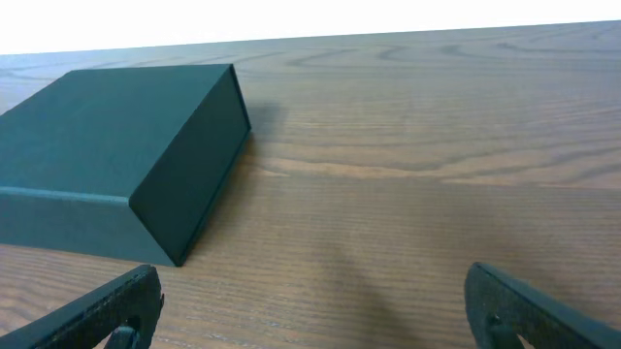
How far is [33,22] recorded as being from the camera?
2.148ft

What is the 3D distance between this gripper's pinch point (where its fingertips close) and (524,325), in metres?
0.055

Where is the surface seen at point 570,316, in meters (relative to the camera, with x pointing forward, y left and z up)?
(0.062, -0.052, -0.029)

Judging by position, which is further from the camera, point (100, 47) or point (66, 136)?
point (100, 47)

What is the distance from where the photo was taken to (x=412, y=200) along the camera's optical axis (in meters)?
0.266

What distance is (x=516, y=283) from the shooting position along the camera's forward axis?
7.7 cm

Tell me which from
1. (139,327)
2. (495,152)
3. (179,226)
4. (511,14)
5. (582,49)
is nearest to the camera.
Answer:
(139,327)

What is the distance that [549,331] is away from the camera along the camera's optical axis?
0.063m

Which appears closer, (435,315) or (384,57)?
(435,315)

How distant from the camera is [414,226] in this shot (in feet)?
0.812

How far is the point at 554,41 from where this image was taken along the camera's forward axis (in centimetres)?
43.3

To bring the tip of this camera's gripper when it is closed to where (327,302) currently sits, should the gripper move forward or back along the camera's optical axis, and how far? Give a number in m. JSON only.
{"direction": "forward", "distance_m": 0.118}

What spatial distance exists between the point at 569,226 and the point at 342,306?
17.9cm

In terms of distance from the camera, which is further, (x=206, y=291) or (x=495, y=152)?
(x=495, y=152)

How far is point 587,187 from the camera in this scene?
0.254 metres

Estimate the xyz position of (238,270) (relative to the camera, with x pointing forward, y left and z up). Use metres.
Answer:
(0.238, 0.052, -0.074)

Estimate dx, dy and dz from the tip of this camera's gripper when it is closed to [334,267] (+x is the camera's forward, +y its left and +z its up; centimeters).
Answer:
(13.6, -2.0, -3.4)

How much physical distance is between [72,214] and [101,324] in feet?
0.612

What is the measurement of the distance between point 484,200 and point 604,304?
0.312 feet

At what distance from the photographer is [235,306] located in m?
0.218

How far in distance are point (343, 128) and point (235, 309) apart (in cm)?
21.5

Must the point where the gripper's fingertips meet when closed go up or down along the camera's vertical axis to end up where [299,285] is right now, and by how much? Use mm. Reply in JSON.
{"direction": "down", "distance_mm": 45}

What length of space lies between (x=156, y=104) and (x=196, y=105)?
3.9 cm

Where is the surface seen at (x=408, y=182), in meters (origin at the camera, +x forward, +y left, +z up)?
(0.281, -0.090, -0.009)

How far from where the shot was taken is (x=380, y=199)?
0.889 feet

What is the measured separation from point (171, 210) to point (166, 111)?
0.276 ft

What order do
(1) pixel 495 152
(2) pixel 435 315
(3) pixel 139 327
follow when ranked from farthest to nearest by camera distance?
(1) pixel 495 152, (2) pixel 435 315, (3) pixel 139 327
